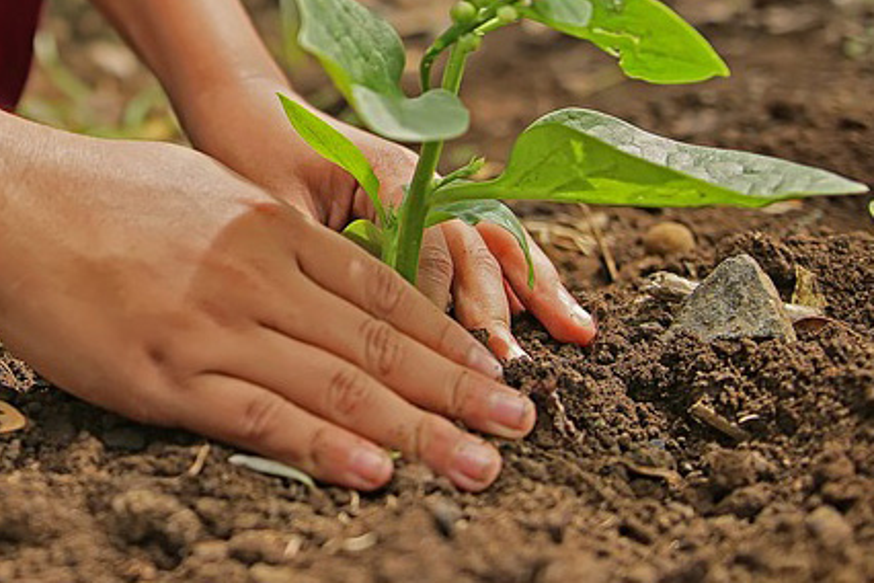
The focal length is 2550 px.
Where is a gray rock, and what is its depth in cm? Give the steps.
Location: (735, 304)
Edges: (684, 304), (784, 308)
Size in the image = sqrt((784 - 684)^2 + (308 - 304)^2) = 100 px
Physical size ≈ 3.2 cm
Depth = focal length * physical size / size in the image = 2550 * 3.2 / 100 = 81.6 cm
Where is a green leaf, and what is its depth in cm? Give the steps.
Location: (641, 171)
Edges: (440, 191), (862, 187)
Size in the image = sqrt((862 - 440)^2 + (191 - 187)^2) = 422 px
Physical size ≈ 12.3 cm
Depth = focal length * physical size / size in the image = 2550 * 12.3 / 422 = 74.3 cm
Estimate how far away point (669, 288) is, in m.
0.87
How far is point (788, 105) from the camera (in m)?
1.07
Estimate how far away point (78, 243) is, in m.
0.74
